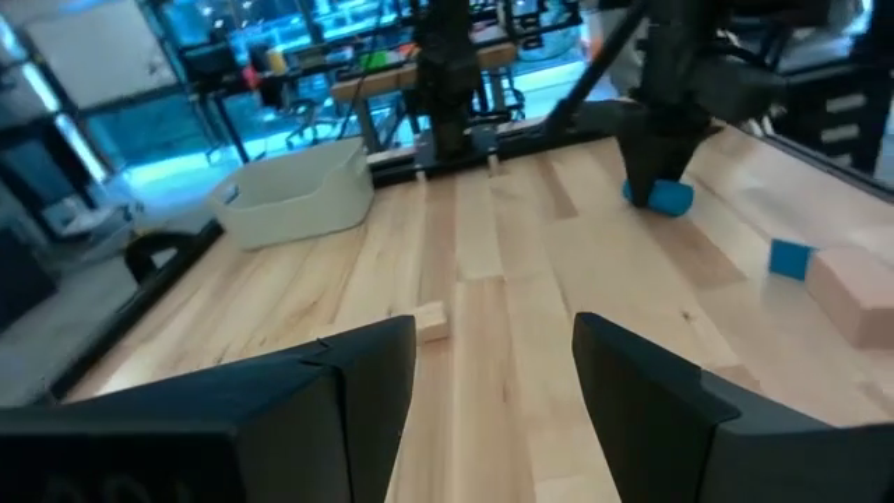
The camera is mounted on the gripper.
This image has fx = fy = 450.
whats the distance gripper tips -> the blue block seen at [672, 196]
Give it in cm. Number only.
37
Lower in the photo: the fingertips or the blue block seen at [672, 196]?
the fingertips
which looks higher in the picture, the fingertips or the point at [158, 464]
the fingertips
